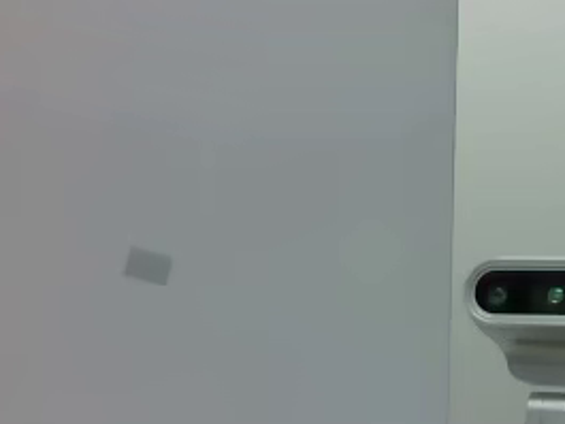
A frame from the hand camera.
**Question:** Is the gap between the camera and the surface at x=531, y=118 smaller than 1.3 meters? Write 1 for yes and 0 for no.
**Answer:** 0

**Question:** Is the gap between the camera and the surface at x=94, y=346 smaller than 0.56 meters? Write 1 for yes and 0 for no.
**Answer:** 0

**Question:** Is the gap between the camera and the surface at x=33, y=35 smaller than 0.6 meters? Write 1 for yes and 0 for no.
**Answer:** 0

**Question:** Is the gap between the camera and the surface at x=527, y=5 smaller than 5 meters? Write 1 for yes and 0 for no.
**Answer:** 1

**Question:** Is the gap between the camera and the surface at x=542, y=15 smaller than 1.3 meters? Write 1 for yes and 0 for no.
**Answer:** 0

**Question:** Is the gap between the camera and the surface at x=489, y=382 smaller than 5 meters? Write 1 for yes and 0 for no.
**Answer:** 1

